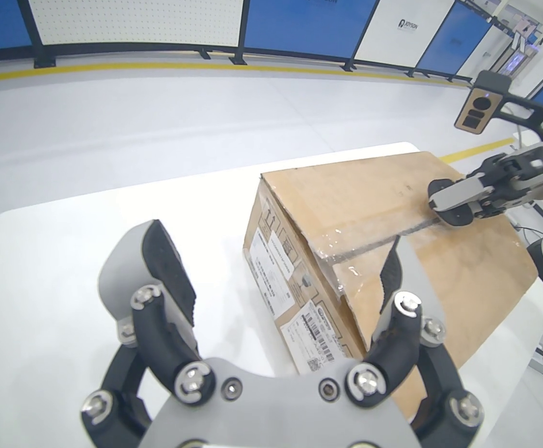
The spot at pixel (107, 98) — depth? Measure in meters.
The distance between the camera and the spot at pixel (107, 98) comes out to 1.50 metres.
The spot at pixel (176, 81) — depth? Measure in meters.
The distance between the camera and the spot at pixel (176, 81) comes out to 1.79 metres.
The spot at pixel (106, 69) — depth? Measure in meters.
The distance between the camera and the spot at pixel (106, 69) comes out to 1.68 metres.
